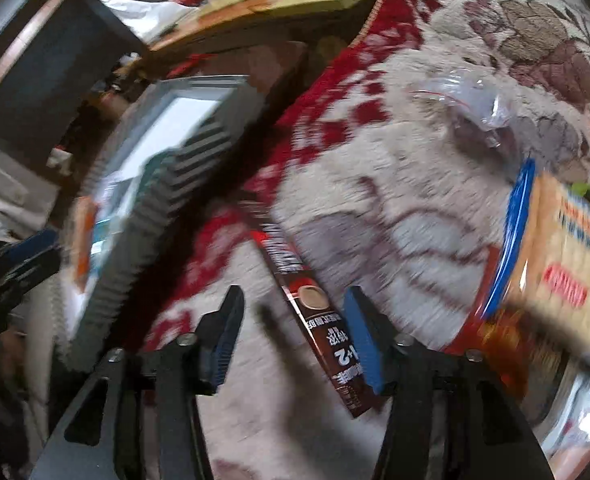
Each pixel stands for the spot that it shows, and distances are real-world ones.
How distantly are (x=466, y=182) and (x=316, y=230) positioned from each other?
0.096m

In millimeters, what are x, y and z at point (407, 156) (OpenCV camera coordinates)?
(70, -51, 137)

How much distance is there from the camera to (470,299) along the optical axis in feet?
0.327

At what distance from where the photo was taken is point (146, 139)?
0.923 ft

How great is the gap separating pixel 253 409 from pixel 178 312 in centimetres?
9.3

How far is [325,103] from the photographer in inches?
7.25

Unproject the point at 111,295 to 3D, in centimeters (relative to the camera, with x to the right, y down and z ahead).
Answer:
(-15.2, 4.7, 16.2)

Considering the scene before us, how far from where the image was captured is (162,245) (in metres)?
0.185

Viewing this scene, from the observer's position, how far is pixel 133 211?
0.492ft

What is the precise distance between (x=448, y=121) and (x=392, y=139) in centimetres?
4.7

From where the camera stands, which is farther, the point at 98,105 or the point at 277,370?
the point at 98,105

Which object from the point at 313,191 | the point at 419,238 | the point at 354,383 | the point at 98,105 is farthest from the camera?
the point at 98,105

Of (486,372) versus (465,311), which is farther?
(465,311)

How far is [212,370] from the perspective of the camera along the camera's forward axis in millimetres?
70

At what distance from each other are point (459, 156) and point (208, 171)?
0.180m

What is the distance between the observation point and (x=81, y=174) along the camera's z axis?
1.348 metres

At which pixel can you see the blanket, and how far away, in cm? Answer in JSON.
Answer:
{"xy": [397, 180], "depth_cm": 13.5}

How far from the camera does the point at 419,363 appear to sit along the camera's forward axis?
0.211ft
